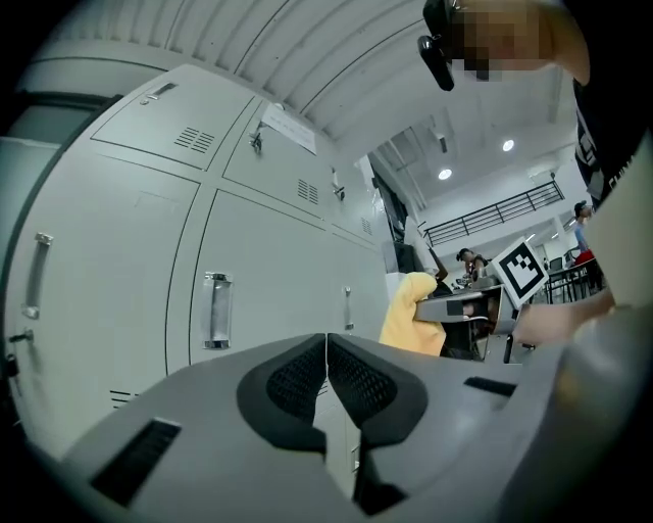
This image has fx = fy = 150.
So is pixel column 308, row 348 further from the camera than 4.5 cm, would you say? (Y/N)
Y.
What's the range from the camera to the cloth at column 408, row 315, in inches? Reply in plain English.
Looking through the camera, the cloth at column 408, row 315 is about 7 in away.
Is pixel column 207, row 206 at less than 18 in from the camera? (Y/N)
Y.
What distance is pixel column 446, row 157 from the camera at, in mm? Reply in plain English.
Pixel column 446, row 157 is at a depth of 3776 mm.
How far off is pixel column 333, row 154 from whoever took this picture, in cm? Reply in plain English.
Seen from the camera, pixel column 333, row 154 lies at a depth of 58 cm.
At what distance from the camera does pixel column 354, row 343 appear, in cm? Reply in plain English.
The z-distance from the camera to pixel column 354, row 343 is 9 cm.
